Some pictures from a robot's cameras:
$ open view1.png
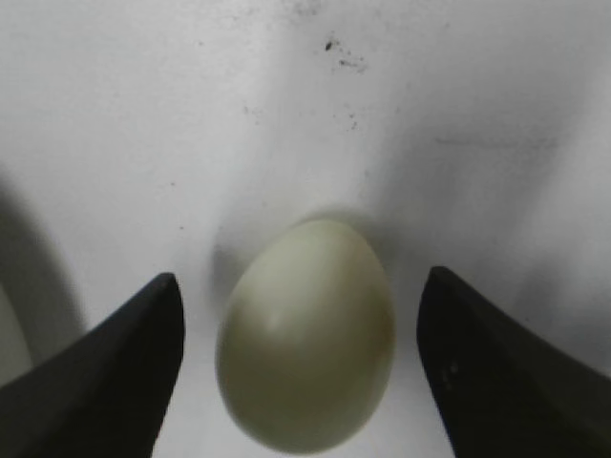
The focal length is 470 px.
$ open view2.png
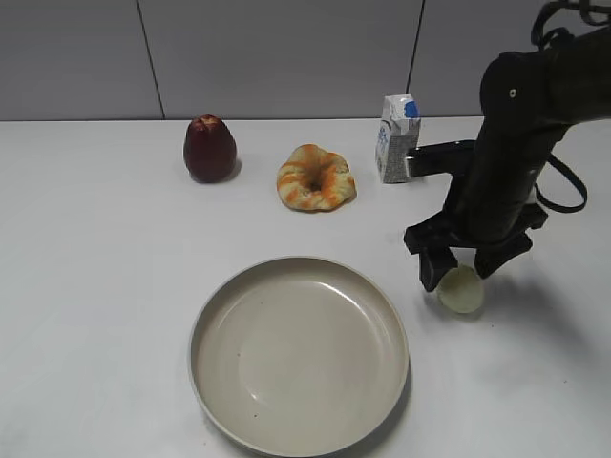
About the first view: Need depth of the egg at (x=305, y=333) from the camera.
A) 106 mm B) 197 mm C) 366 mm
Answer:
A)
